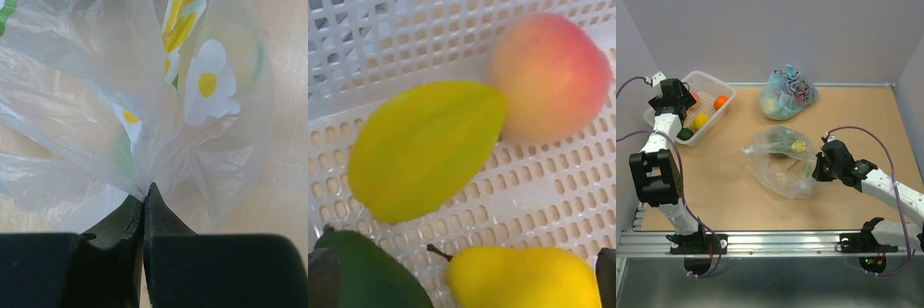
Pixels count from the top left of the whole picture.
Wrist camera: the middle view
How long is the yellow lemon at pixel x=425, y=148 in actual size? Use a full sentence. The physical length of the yellow lemon at pixel x=425, y=148 comes to roughly 96 mm.
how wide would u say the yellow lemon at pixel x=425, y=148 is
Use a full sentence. The true width of the yellow lemon at pixel x=425, y=148 is 63 mm.
